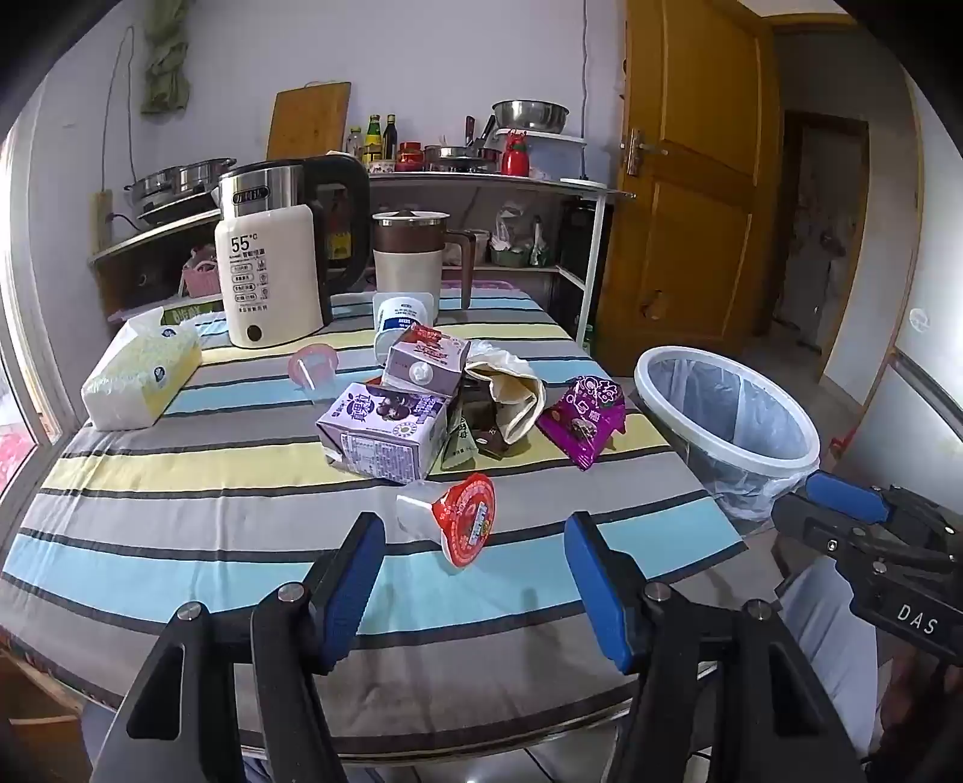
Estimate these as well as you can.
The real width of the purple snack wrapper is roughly 0.044 meters.
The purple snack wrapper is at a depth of 0.252 meters.
